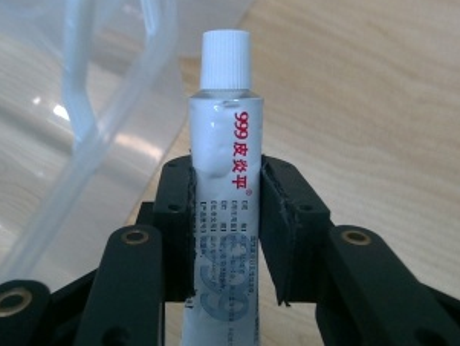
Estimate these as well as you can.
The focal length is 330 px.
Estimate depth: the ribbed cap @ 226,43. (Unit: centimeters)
9.1
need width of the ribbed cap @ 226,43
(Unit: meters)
0.013
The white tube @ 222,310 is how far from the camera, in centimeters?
9.3
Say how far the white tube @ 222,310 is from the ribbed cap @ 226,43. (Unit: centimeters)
7.4
